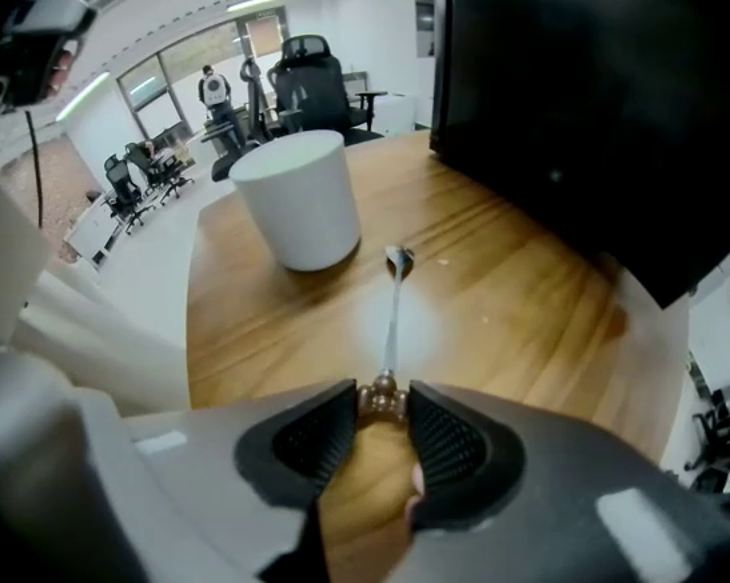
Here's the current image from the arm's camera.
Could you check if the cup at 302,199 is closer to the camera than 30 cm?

Yes.

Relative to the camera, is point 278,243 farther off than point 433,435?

Yes.

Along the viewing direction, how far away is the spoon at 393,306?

15.0 cm.

